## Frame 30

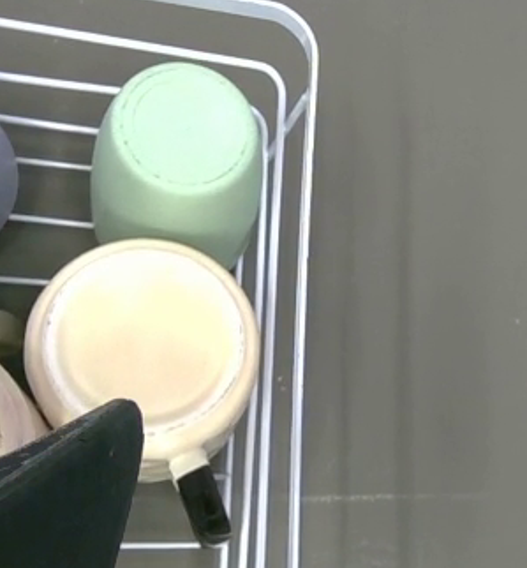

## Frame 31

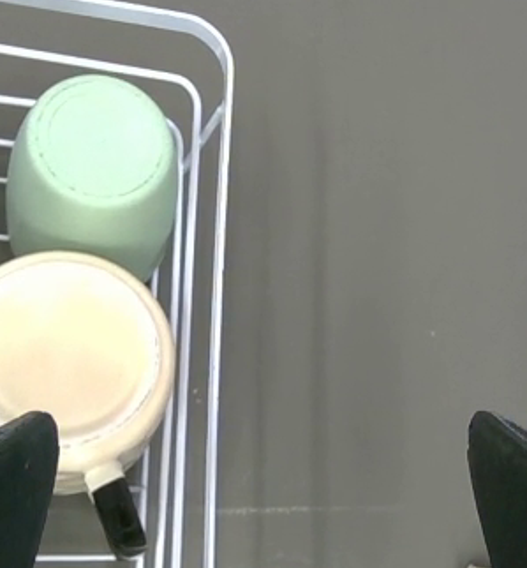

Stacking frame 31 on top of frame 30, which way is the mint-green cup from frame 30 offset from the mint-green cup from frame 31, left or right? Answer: Right
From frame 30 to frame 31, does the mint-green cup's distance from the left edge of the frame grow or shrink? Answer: Shrink
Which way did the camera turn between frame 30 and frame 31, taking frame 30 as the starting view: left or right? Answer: Right
